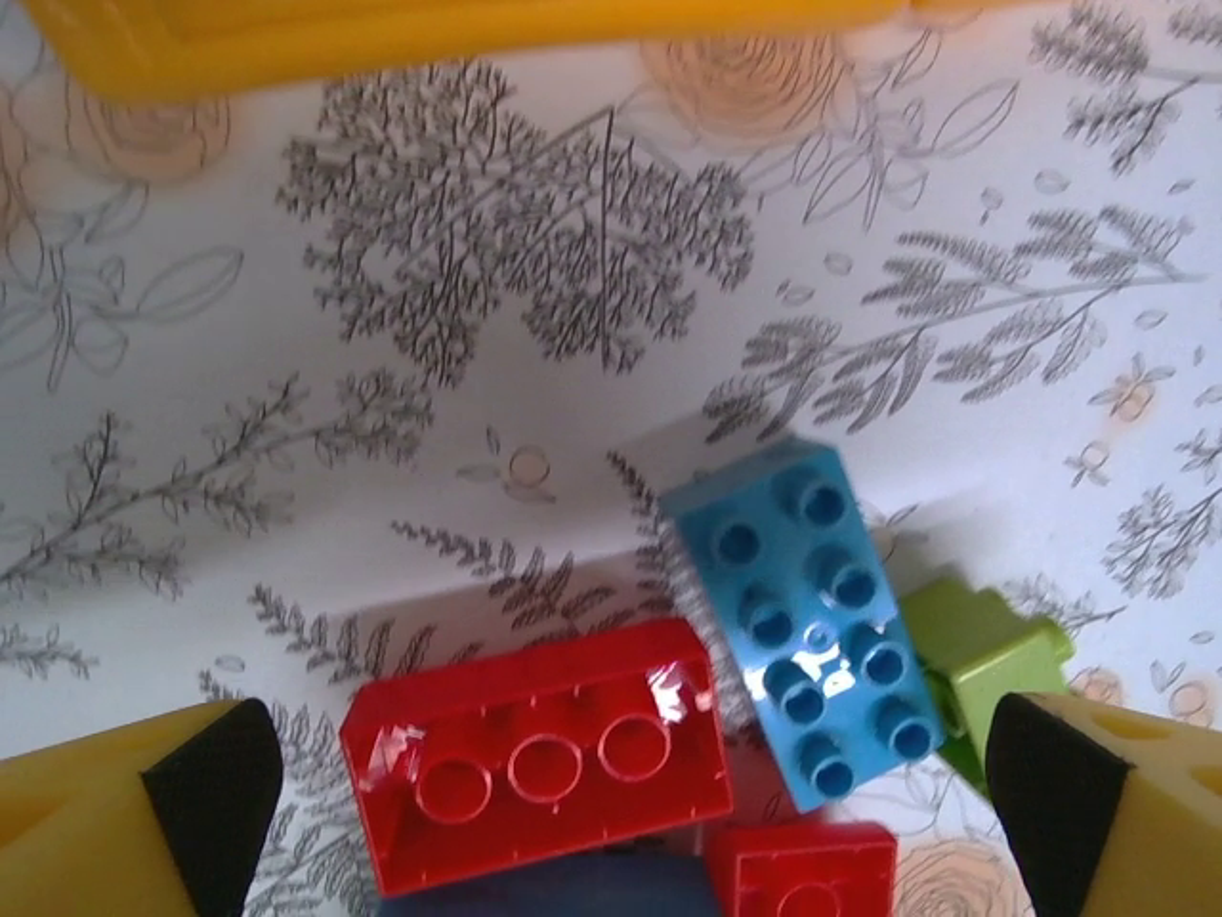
Putting the red brick seen at column 545, row 753 into the spot the blue brick seen at column 814, row 621 currently occupies means moving it which way in the image, left or right?
Options: left | right
right
From the camera's view, which way should the red brick seen at column 545, row 753 not be slid if it is meant to get closer to the lime brick seen at column 986, row 660 sideways: right or left?
Options: left | right
left
